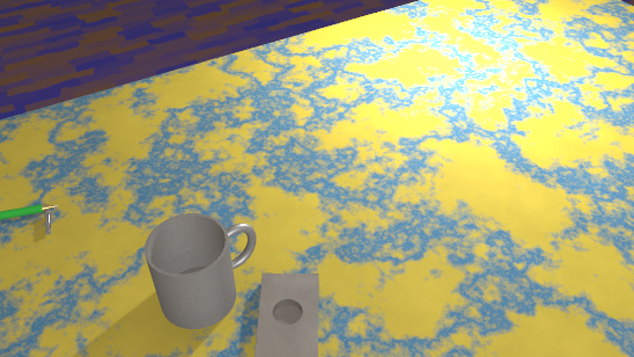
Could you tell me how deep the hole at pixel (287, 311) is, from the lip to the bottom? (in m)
~0.010 m
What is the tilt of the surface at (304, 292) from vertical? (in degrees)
~90°
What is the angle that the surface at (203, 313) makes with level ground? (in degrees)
~90°
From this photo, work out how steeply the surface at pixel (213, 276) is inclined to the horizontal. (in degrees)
~90°
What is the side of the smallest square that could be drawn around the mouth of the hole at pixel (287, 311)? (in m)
~0.031 m
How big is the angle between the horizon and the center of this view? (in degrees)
~43°
